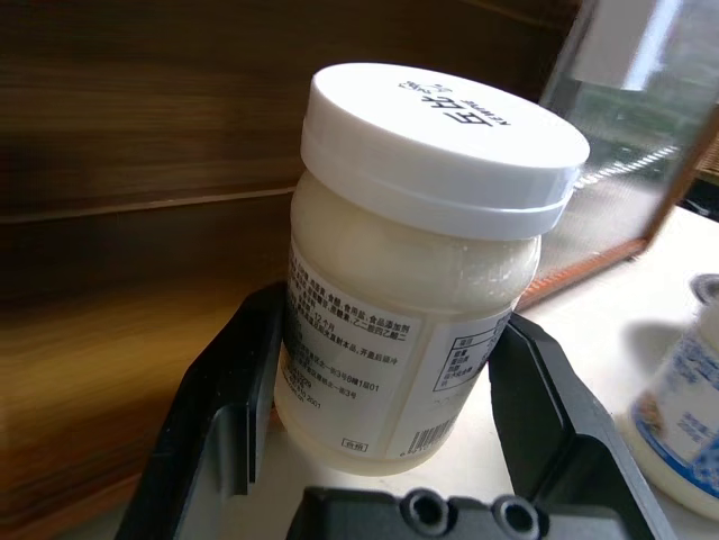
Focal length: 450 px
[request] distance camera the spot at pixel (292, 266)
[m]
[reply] Around 0.091 m.
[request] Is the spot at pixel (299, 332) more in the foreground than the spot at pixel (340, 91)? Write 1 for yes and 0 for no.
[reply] 0
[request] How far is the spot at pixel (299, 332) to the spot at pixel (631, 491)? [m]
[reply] Around 0.063 m.
